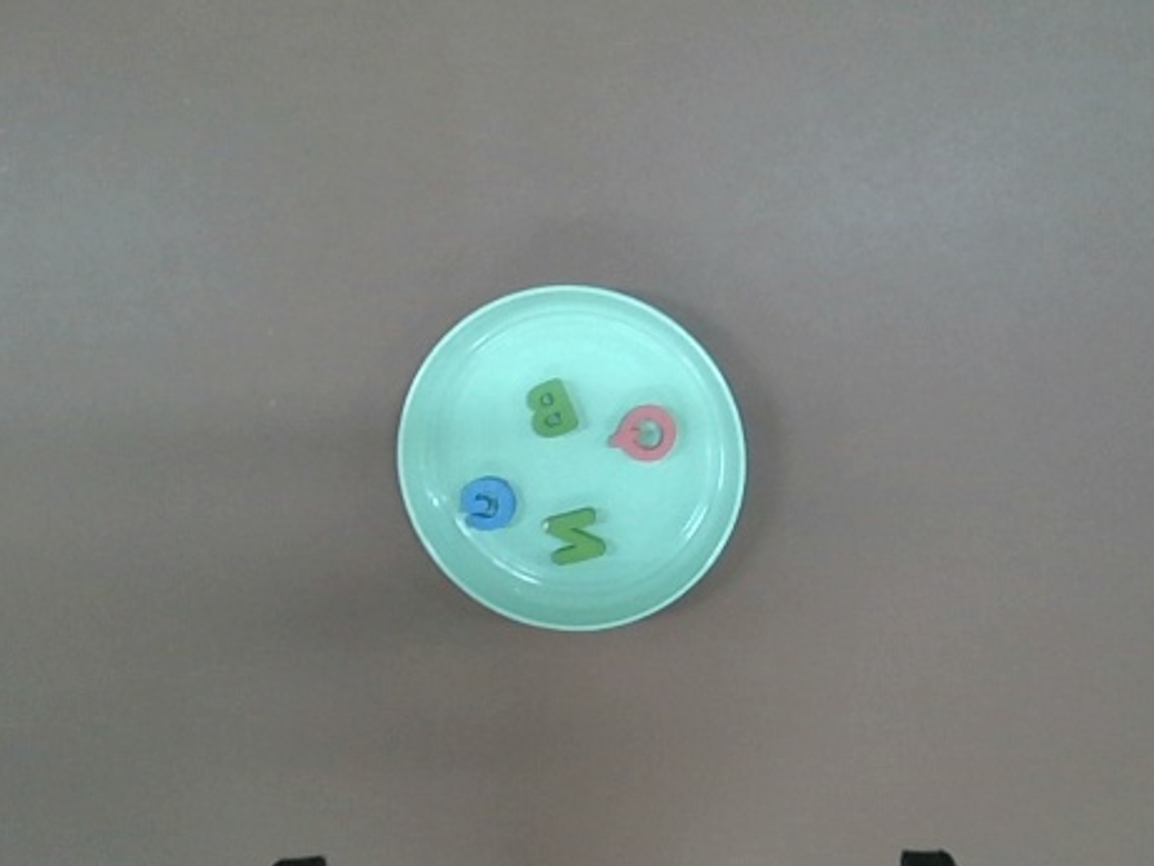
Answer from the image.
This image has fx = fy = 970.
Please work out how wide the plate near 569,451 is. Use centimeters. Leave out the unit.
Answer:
20
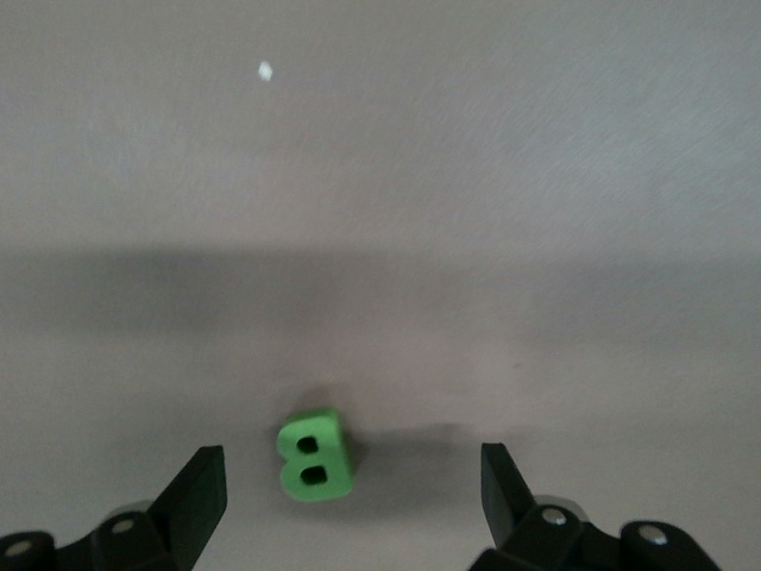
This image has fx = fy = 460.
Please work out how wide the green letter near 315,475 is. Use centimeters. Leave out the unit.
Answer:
2
